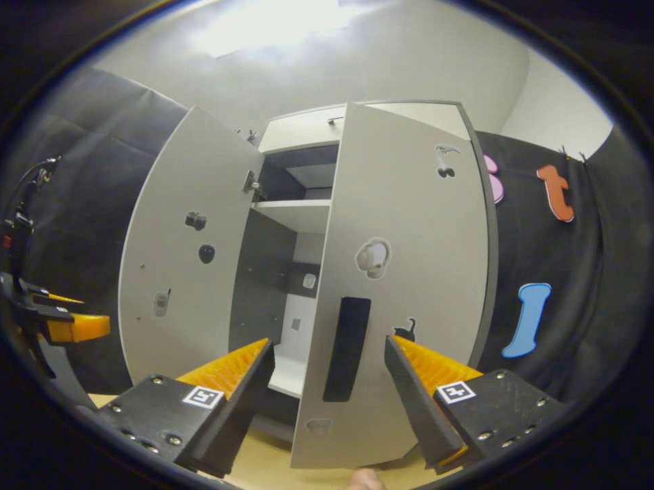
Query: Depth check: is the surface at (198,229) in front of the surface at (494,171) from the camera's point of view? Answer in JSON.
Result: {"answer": true}
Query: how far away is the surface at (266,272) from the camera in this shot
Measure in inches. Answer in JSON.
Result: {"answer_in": 21.6}
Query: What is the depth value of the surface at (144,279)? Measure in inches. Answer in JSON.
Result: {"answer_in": 8.5}
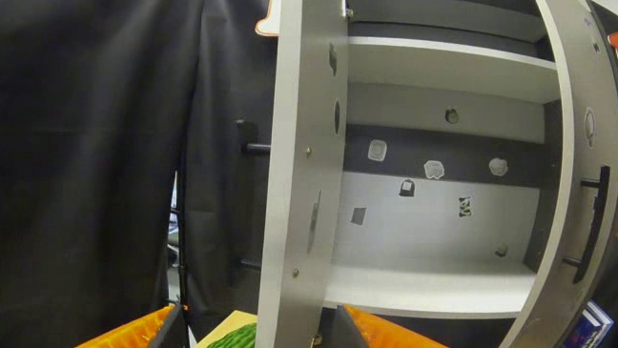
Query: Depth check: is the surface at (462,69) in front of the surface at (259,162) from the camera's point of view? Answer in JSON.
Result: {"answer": true}
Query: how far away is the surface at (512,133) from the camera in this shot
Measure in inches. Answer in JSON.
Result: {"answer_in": 22.8}
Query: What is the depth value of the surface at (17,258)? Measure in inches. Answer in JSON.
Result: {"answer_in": 11.9}
